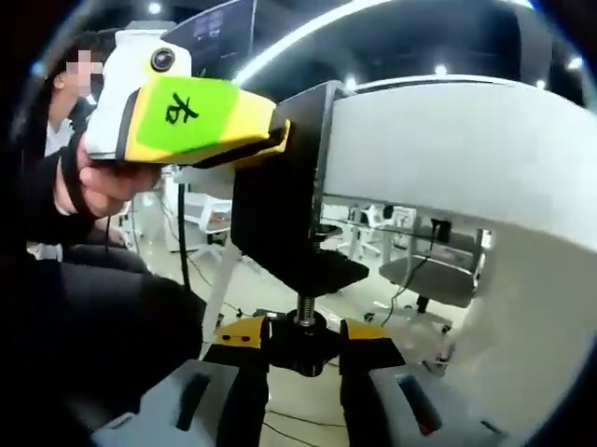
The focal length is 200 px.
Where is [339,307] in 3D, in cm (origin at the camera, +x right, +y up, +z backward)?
(20.5, -53.8, -117.4)

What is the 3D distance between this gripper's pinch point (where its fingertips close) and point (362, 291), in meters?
1.41

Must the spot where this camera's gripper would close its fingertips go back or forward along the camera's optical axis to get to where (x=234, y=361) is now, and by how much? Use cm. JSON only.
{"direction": "back", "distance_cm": 7.0}

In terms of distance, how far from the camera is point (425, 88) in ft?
0.08

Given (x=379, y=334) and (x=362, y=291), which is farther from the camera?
(x=362, y=291)

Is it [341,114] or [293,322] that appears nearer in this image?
[341,114]

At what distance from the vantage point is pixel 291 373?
2.067 feet

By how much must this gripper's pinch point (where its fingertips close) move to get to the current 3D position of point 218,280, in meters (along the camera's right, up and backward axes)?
(-0.334, -0.152, -0.519)

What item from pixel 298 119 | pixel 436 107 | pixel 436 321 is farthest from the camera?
pixel 436 321

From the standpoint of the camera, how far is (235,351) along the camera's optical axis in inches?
2.52

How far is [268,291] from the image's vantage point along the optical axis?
128.5cm

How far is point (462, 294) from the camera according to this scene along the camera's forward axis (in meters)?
0.59

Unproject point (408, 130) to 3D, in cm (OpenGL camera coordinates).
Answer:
(1.8, 1.7, -2.9)

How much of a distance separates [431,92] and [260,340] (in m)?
0.10

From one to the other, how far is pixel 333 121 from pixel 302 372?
95mm

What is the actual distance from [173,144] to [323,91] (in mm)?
38

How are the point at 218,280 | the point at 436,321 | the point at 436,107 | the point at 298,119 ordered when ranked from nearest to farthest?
the point at 436,107
the point at 298,119
the point at 218,280
the point at 436,321

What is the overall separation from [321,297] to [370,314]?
0.36m

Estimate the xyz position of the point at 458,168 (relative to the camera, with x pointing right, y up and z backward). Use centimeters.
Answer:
(2.3, 0.9, -2.3)

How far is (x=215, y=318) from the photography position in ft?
2.25

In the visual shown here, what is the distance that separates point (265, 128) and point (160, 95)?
0.03 metres

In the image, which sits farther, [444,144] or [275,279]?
[275,279]

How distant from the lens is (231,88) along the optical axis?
0.111 ft

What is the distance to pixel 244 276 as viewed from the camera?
4.724ft

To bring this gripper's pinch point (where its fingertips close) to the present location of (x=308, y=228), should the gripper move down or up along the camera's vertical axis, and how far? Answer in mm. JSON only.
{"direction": "up", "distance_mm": 54}

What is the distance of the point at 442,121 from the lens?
2.4 centimetres

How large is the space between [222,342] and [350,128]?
9.0 centimetres
